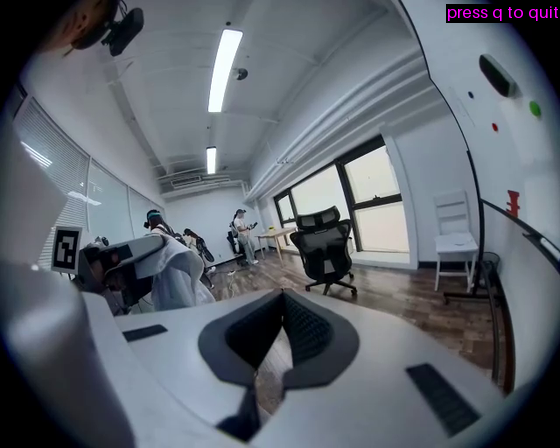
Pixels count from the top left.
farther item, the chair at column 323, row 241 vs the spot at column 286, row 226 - The spot at column 286, row 226.
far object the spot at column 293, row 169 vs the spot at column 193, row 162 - The spot at column 193, row 162.
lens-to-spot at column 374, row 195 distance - 174 cm.
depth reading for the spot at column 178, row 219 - 372 cm.
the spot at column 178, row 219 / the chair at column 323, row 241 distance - 462 cm.
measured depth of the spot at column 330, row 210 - 93 cm.
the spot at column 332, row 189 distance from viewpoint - 240 cm.
